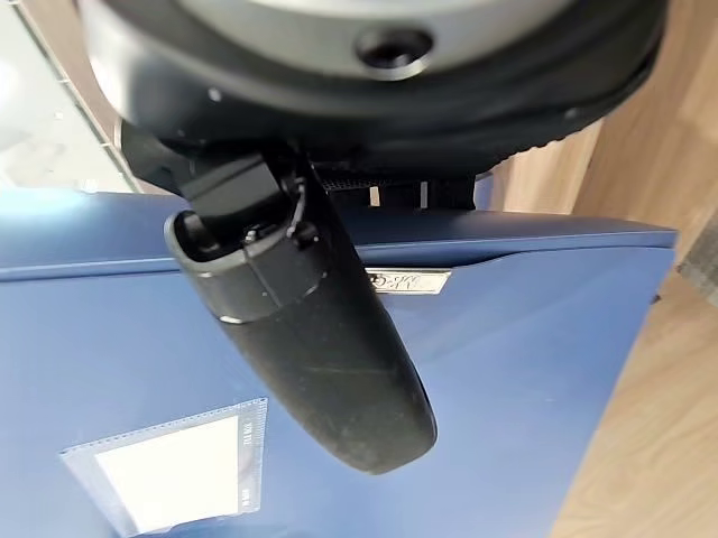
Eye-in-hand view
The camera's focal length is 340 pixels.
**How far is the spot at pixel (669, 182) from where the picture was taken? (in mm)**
617

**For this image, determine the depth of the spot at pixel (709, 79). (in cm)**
50.4

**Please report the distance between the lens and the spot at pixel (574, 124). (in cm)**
6.4

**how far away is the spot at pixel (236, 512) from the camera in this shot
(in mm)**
166

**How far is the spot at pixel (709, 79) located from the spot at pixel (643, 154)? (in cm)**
14.8

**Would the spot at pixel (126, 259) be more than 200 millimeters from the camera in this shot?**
no

